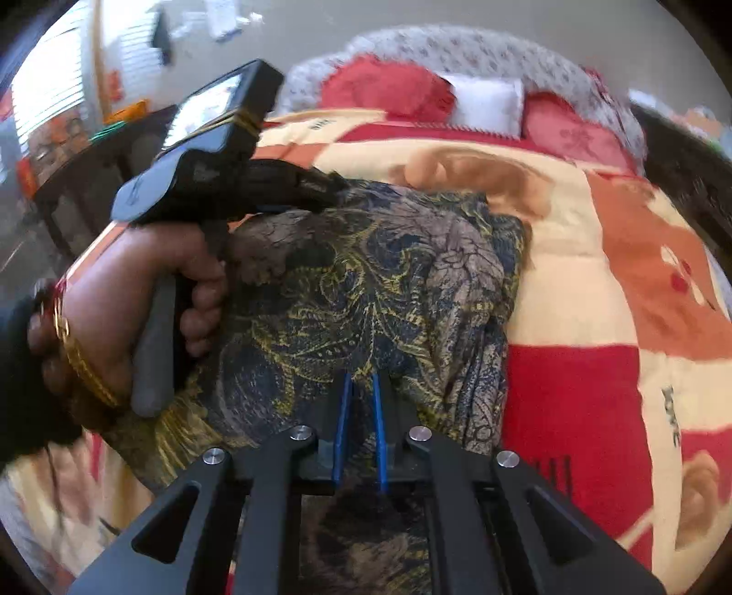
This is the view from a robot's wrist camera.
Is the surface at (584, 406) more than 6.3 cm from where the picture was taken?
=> Yes
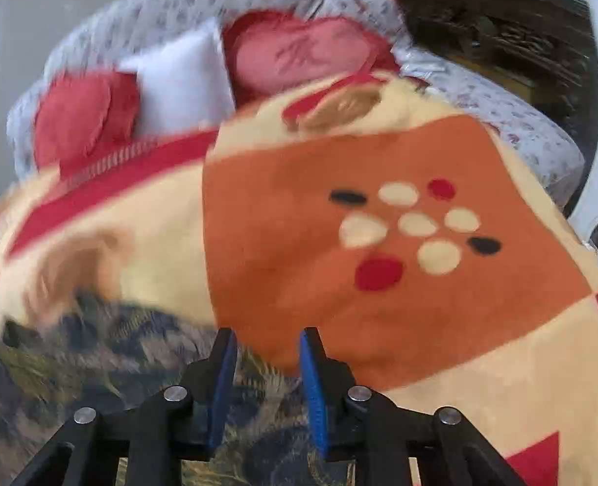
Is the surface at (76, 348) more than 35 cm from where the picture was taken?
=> No
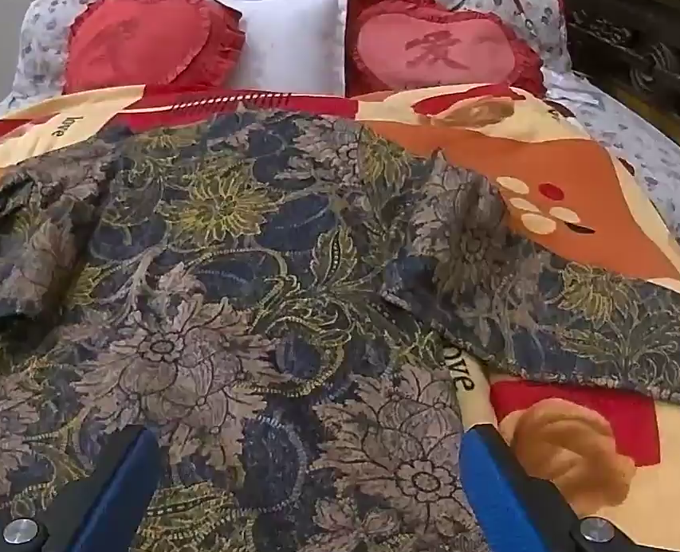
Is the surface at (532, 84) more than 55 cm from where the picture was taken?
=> Yes
